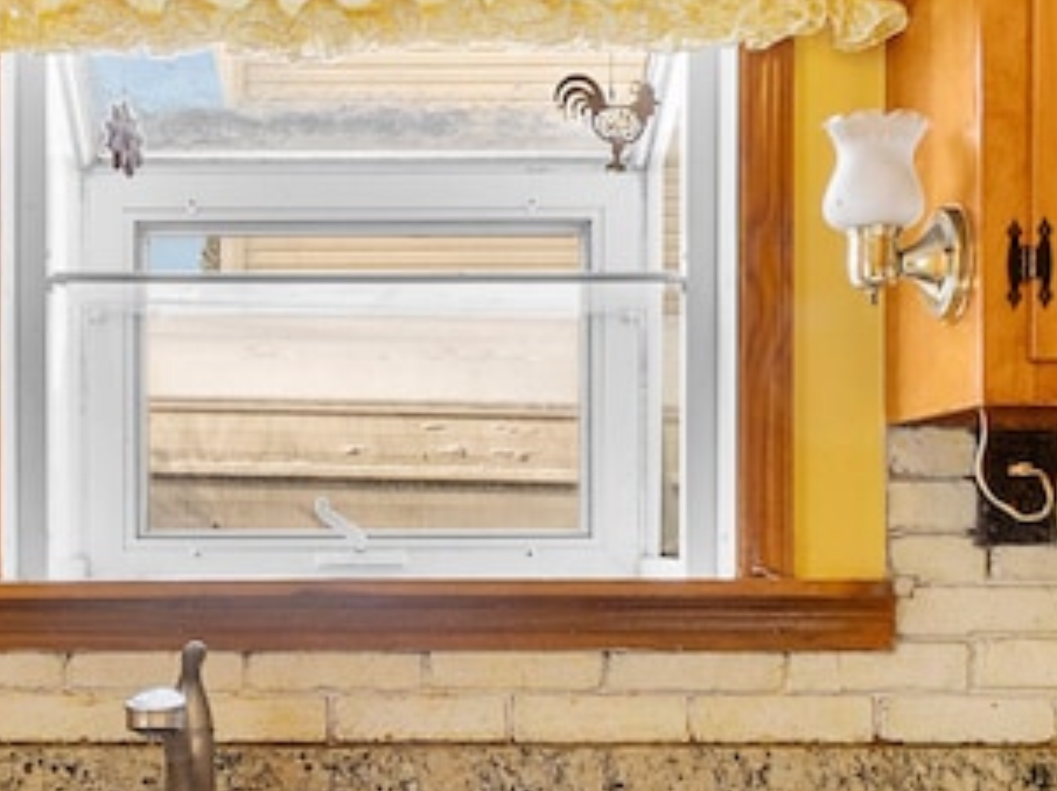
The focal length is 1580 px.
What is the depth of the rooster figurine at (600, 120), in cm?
211.3
